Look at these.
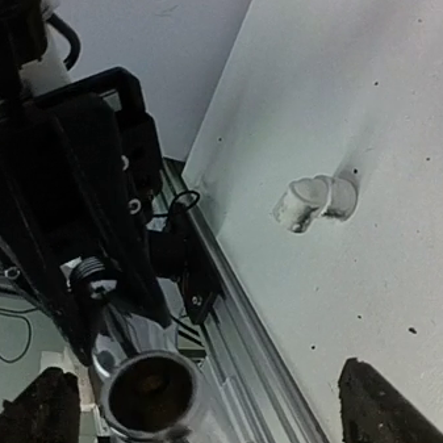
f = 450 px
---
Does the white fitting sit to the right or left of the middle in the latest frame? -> right
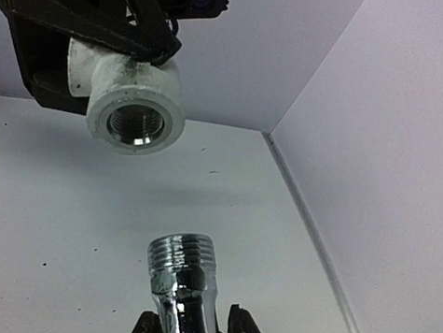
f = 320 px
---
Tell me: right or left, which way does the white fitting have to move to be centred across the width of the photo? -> right
